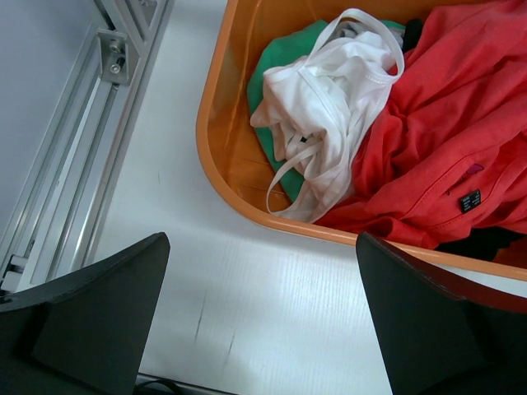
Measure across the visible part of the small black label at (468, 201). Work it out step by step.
Physical size: about 1.6 cm
Edges: (461, 206), (480, 196)
Apparent size = sqrt((480 - 461)^2 + (206 - 196)^2) = 21 px
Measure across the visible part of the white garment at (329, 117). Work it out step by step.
Physical size: about 10.6 cm
Edges: (263, 89), (366, 133)
Apparent size = sqrt((366 - 263)^2 + (133 - 89)^2) = 112 px
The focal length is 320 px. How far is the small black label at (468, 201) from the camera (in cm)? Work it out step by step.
Distance from the camera = focal length * physical size / apparent size = 320 * 1.6 / 21 = 24.4 cm
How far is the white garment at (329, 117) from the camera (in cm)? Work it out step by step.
Distance from the camera = focal length * physical size / apparent size = 320 * 10.6 / 112 = 30.3 cm
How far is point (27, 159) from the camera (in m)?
0.400
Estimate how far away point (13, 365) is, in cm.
6.1
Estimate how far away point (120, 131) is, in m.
0.389
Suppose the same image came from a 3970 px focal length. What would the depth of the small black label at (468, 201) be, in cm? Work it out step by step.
Distance from the camera = focal length * physical size / apparent size = 3970 * 1.6 / 21 = 302.5 cm
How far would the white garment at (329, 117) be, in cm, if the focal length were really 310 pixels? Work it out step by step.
Distance from the camera = focal length * physical size / apparent size = 310 * 10.6 / 112 = 29.3 cm
